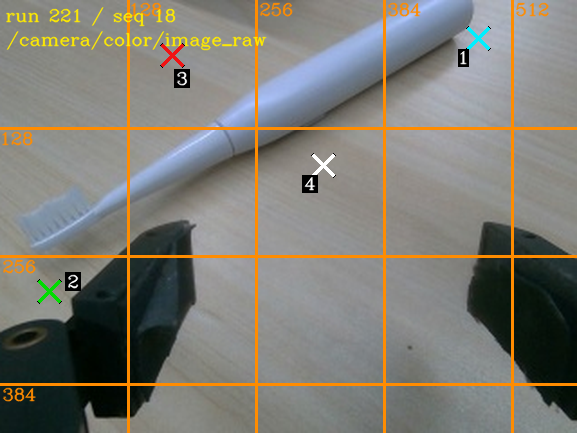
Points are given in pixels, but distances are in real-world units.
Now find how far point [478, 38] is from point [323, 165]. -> 127 millimetres.
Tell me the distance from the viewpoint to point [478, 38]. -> 215 millimetres.
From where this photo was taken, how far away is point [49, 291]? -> 143 millimetres.
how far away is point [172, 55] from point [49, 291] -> 139 millimetres.
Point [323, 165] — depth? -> 170 millimetres.
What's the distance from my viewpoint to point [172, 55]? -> 217 millimetres.
